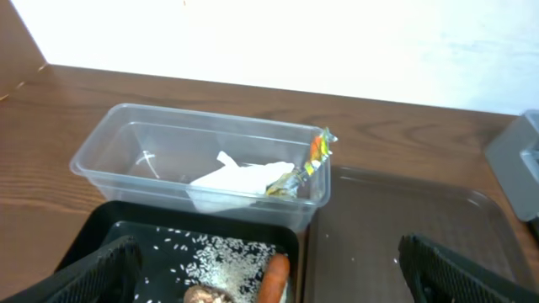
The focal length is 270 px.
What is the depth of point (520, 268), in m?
0.375
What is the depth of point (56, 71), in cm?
60.9
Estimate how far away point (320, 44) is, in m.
0.535
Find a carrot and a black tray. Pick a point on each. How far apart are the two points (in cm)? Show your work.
Carrot: pixel (278, 269), depth ≈ 32.4 cm
Black tray: pixel (119, 219), depth ≈ 37.9 cm
Gap across the image ≈ 22.6 cm
Depth gap = 37.9 − 32.4 = 5.5 cm
Total distance = √(gap across the image² + depth gap²) = √(22.6² + 5.5²) = 23.3 cm
